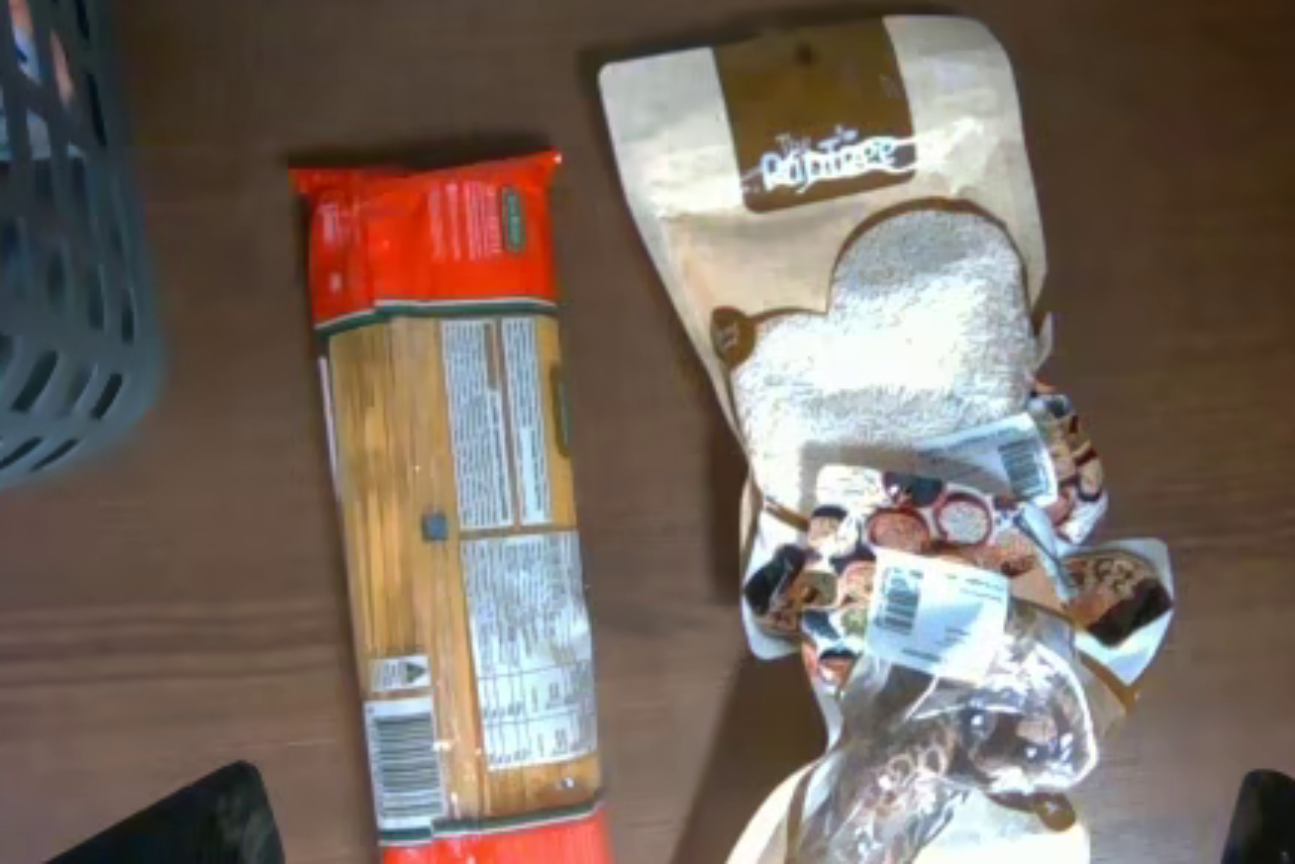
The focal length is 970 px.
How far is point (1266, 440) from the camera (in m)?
0.412
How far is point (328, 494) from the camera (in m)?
0.364
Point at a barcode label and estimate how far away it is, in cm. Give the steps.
Location: (402, 758)
Edge pixels: (397, 701), (412, 825)
Apparent size = sqrt((412 - 397)^2 + (825 - 701)^2) = 125 px
Actual size: about 4.3 cm
Distance = focal length * actual size / apparent size = 970 * 4.3 / 125 = 33.4 cm
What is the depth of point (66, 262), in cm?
27.6
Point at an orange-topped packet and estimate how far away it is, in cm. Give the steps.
Location: (429, 241)
Edge pixels: (349, 576), (577, 557)
Apparent size = sqrt((577 - 349)^2 + (576 - 557)^2) = 229 px
Actual size: about 8.0 cm
Distance = focal length * actual size / apparent size = 970 * 8.0 / 229 = 33.9 cm
